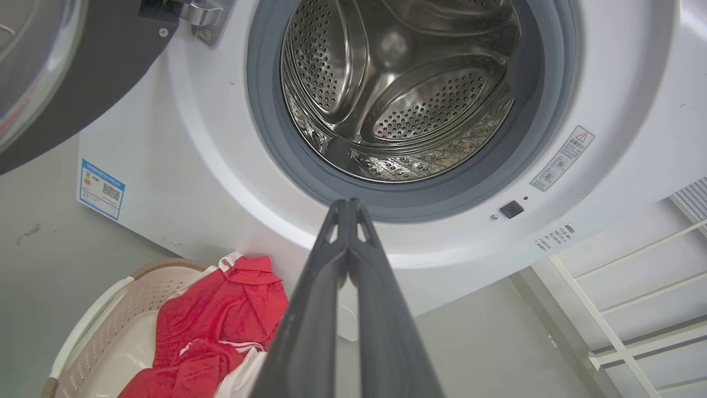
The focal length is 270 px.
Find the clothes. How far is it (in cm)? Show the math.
Location: (215, 321)
Edge pixels: (170, 299), (231, 370)
Size in pixels = sqrt((231 - 170)^2 + (370 - 299)^2) = 94 px
Real size ≈ 14.2 cm
Distance from the camera = focal length * real size / size in pixels = 270 * 14.2 / 94 = 40.8 cm
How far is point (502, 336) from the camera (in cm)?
106.8
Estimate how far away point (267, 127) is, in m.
0.34
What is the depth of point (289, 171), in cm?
37.3
